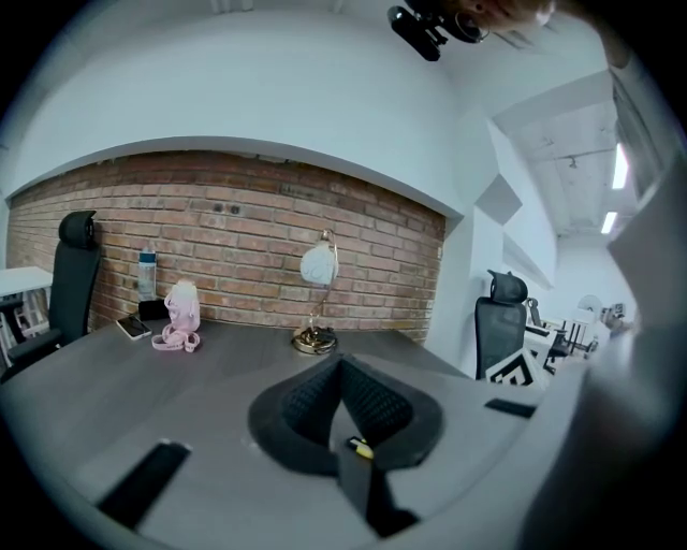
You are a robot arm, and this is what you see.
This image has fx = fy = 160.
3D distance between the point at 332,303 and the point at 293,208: 42.1 cm.
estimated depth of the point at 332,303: 68.6 cm.
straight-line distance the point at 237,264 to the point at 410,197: 80.2 cm.
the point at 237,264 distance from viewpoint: 55.3 cm.
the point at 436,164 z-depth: 64.3 cm.
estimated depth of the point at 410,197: 69.1 cm.
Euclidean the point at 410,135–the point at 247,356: 106.8 cm.
